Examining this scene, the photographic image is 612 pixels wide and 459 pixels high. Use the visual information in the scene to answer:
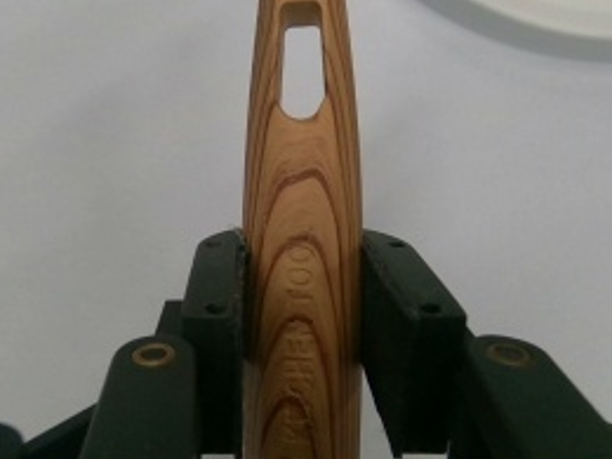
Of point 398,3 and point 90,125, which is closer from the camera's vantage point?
point 90,125

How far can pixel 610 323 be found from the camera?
17.0cm

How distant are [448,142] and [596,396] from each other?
0.09 m

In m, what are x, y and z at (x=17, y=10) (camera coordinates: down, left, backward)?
(-0.081, 0.106, -0.179)

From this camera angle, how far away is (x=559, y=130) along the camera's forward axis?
7.33 inches

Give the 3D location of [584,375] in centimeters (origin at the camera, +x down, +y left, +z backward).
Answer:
(4.5, -8.5, -16.5)

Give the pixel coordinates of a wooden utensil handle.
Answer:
(302,198)

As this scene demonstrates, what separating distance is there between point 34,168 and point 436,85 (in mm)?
142

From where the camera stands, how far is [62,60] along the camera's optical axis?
0.575 ft

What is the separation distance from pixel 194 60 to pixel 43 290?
0.310 ft

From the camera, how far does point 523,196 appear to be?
178mm

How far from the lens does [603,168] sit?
0.604ft

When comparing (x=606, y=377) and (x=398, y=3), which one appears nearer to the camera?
(x=606, y=377)

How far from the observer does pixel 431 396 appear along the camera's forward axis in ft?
0.25

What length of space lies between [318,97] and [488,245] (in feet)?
0.25

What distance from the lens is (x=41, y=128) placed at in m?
0.17

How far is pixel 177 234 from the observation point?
16.3 cm
